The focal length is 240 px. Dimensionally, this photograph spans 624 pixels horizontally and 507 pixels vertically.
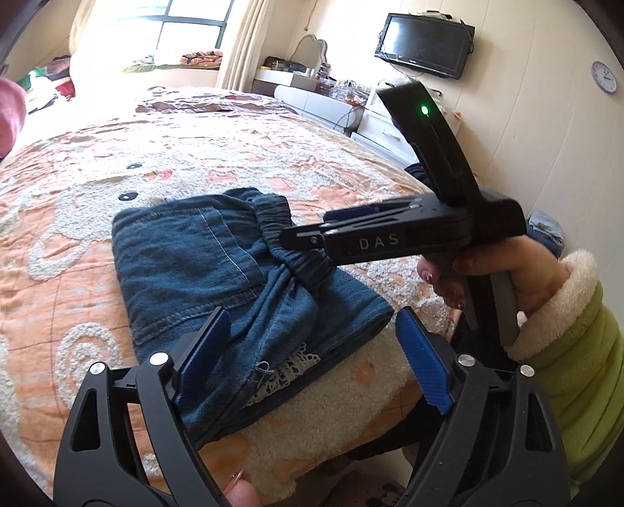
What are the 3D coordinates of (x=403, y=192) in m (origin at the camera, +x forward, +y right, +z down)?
(0.528, 0.217, -0.134)

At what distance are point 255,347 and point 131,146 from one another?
0.52 m

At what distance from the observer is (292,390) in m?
0.14

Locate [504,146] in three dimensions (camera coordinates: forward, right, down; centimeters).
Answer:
(105.9, 123.0, -65.0)

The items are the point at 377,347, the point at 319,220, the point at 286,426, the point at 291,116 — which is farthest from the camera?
the point at 291,116

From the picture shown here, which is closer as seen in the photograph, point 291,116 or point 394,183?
point 394,183

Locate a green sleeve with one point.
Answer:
(566, 351)

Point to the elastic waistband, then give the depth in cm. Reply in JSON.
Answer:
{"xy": [293, 250], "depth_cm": 17.2}

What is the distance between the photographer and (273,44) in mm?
2146

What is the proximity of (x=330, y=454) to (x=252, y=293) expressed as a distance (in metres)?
0.13

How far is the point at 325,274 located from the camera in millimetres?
174

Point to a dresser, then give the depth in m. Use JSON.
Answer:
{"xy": [312, 101], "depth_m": 1.757}

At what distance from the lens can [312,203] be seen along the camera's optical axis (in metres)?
0.36

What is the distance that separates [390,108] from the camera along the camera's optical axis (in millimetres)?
115

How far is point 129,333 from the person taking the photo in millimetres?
126

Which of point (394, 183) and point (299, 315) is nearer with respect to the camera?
point (299, 315)

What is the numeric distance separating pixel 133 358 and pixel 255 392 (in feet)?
0.29

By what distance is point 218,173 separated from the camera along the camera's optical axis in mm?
351

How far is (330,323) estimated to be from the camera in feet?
0.54

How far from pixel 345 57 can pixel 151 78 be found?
6.910ft
